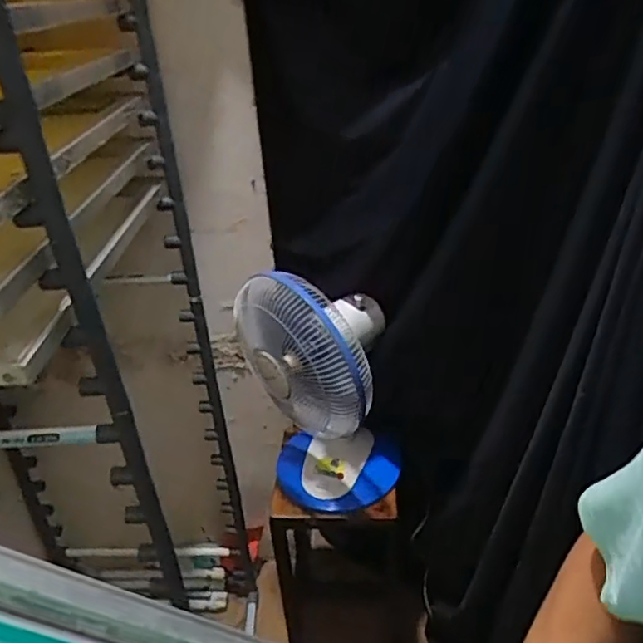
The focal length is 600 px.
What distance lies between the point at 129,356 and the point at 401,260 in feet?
2.29

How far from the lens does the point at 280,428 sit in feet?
5.18

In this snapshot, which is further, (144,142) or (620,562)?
(144,142)

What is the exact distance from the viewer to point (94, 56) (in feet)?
3.31

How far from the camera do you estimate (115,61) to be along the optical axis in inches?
39.48

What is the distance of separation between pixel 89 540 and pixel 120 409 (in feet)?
3.43

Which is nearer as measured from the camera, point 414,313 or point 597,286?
point 597,286

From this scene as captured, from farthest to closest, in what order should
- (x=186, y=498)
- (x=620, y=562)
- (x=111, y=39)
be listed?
(x=186, y=498)
(x=111, y=39)
(x=620, y=562)

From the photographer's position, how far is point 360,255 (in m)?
1.42

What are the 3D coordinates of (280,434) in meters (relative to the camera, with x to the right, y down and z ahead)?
(-0.108, 0.296, 1.567)

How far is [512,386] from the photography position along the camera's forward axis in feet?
3.51

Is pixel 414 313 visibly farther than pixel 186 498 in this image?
No

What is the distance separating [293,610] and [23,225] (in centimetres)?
119.9

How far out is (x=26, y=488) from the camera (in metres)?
1.49

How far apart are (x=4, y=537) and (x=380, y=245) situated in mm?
1181

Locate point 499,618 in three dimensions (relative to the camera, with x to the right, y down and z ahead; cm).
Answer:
(31.7, 52.9, 106.0)

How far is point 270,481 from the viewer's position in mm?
1573

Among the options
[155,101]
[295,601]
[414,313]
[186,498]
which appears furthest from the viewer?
[186,498]

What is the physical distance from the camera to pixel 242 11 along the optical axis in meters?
1.10

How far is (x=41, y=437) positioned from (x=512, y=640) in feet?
2.73

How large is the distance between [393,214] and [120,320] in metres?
0.64

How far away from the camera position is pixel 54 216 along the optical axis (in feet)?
2.09

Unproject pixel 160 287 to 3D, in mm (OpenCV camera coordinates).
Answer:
(-330, -69, 1224)
